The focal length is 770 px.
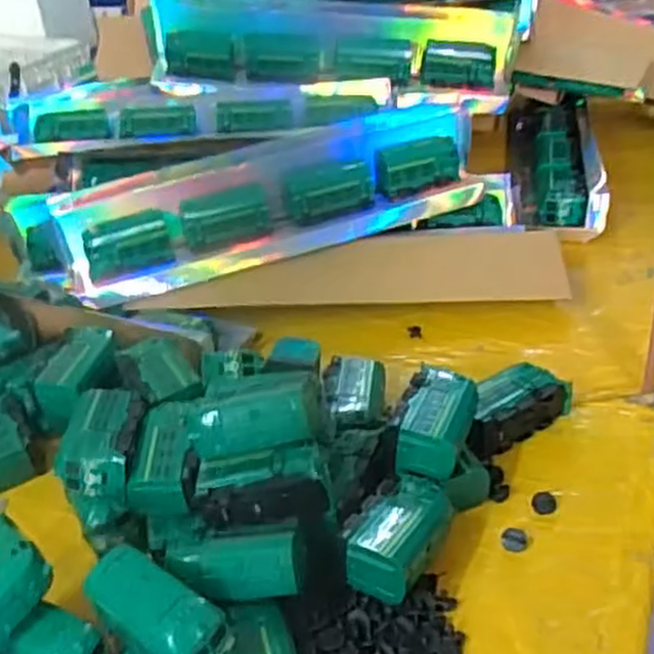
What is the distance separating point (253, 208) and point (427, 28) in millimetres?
365

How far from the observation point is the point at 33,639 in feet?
1.580

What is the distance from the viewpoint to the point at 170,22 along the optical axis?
103.9 cm

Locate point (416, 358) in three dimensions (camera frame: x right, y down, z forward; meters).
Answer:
(0.090, 0.032, 0.786)

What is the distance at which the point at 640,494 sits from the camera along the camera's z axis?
23.41 inches

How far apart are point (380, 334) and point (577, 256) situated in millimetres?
248

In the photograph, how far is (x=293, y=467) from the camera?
0.536 m

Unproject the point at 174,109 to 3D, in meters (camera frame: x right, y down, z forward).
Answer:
(-0.192, -0.275, 0.969)

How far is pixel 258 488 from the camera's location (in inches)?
20.92

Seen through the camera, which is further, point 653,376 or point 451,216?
point 451,216

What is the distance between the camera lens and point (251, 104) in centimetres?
97.1

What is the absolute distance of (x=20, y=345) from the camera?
0.772 meters

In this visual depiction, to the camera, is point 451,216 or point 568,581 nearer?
point 568,581

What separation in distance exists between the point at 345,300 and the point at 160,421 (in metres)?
0.338

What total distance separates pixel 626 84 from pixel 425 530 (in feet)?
2.640

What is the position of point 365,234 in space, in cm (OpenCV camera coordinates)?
(4.5, -10.6, 89.0)

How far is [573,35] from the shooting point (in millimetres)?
1098

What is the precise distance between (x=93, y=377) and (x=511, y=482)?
37.4cm

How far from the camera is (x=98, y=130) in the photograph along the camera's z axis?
3.106ft

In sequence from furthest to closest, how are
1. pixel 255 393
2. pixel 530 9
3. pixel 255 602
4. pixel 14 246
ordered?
1. pixel 530 9
2. pixel 14 246
3. pixel 255 393
4. pixel 255 602

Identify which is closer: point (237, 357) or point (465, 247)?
point (237, 357)

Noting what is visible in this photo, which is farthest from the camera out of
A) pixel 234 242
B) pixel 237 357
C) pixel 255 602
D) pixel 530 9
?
pixel 530 9

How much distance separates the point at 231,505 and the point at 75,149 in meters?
0.592
